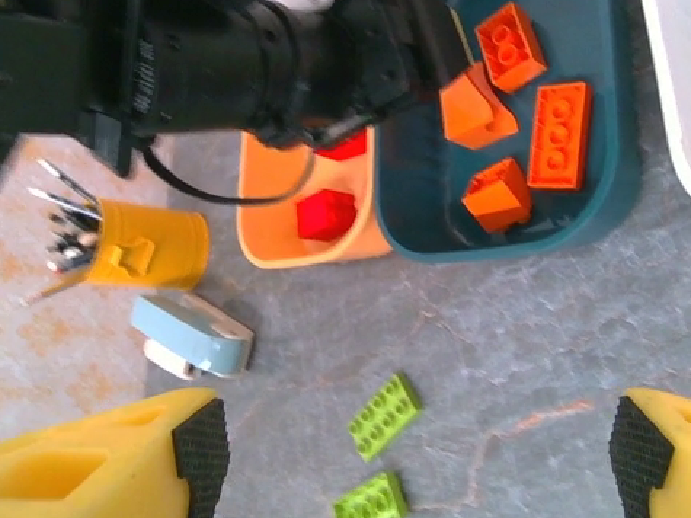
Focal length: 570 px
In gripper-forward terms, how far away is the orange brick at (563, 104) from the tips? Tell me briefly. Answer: 271 mm forward.
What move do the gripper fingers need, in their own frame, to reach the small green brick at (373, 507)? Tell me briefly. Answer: About 31 mm left, 297 mm down and 195 mm forward.
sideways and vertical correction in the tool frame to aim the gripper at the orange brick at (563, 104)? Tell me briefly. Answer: Shift 90 mm right and 27 mm down.
